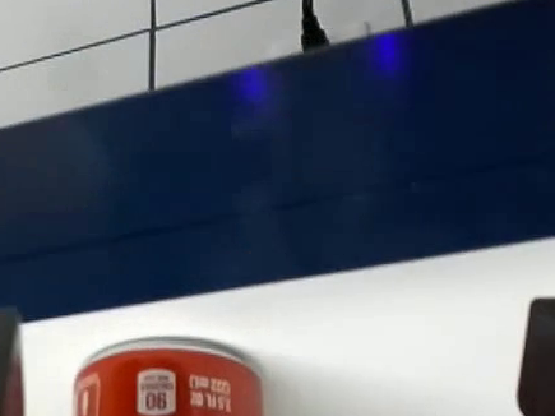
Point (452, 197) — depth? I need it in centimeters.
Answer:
24.4 centimeters
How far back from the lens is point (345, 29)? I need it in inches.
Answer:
29.2 inches
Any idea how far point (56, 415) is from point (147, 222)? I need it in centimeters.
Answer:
8.5 centimeters
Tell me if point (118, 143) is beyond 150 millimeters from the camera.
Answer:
yes
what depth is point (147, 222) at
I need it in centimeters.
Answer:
26.2 centimeters
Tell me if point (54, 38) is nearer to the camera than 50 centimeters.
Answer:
no
